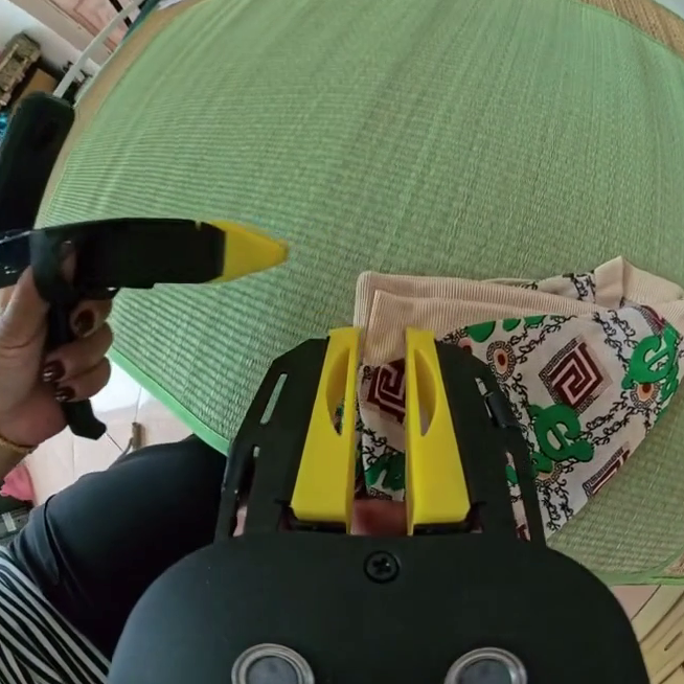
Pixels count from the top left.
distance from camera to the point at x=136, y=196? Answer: 11.1 inches
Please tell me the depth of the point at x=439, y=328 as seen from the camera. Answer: 6.3 inches
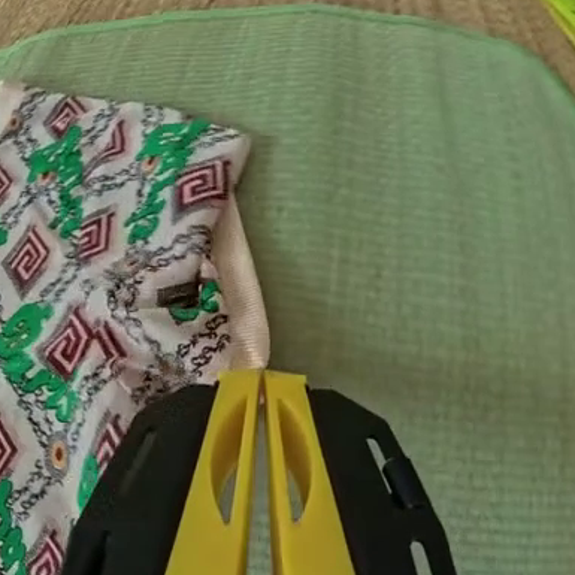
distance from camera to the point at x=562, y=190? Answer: 9.8 inches
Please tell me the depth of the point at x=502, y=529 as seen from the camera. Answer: 6.6 inches
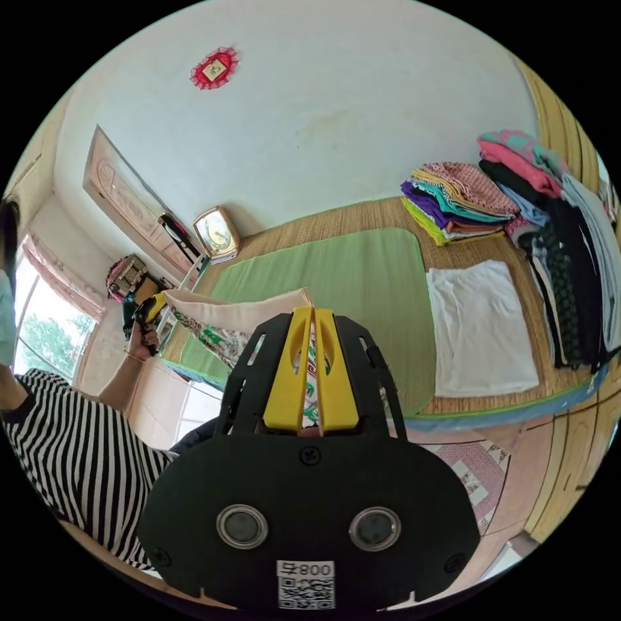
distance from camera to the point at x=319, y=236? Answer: 33.1 inches
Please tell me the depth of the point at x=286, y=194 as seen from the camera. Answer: 35.6 inches
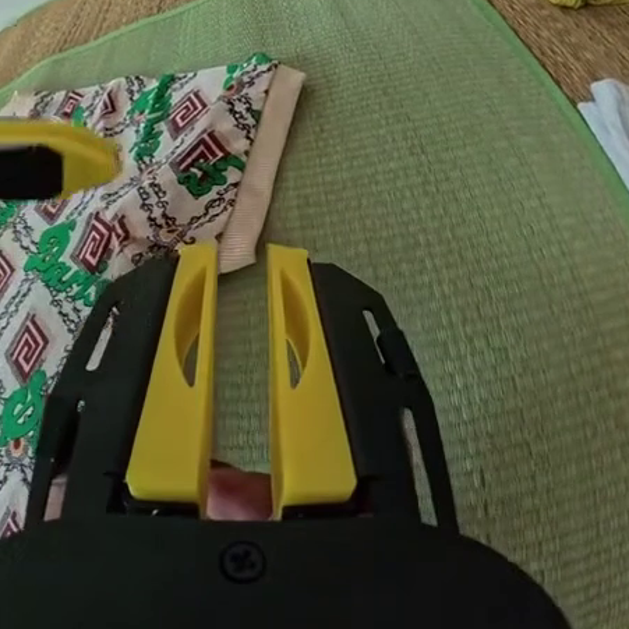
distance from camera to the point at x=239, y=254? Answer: 7.9 inches
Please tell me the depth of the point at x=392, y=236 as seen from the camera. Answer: 7.7 inches
